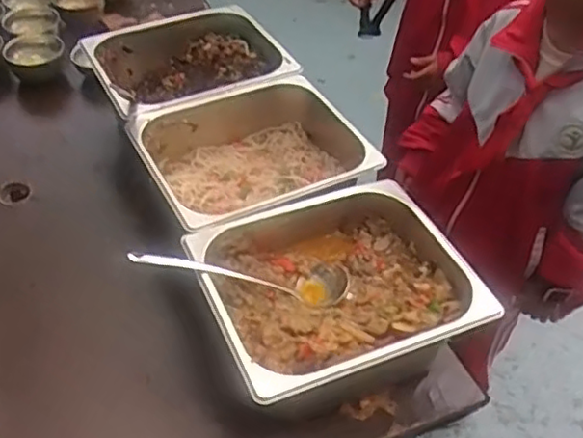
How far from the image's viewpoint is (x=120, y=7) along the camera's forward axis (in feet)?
5.37

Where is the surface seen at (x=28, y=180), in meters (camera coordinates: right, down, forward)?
(-0.464, -0.067, 1.134)

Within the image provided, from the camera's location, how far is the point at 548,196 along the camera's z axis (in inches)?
42.50

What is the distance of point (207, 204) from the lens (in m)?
0.99

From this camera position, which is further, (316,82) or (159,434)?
(316,82)

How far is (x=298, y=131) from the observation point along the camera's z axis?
3.739 feet

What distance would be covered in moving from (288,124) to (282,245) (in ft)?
0.97

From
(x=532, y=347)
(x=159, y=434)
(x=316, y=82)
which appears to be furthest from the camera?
(x=316, y=82)

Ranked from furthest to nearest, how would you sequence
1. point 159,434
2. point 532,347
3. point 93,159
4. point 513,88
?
point 532,347 → point 93,159 → point 513,88 → point 159,434

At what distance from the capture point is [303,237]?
940mm

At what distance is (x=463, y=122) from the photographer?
1.17 m

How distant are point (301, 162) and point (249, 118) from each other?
0.13 meters

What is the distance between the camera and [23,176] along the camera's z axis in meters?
1.14

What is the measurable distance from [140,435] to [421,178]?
0.71m

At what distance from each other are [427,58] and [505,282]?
0.51 meters

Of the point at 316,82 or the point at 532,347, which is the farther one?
the point at 316,82

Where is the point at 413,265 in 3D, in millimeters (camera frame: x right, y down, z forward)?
(169, 65, 906)

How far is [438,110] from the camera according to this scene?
1.25m

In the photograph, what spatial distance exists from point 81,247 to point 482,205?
73.0 cm

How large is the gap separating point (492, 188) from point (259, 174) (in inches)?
15.84

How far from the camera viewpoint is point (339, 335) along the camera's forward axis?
769 millimetres

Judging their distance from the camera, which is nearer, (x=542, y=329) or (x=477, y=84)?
(x=477, y=84)

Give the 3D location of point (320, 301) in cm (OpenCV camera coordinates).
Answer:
(3.8, 11.0, 87.1)
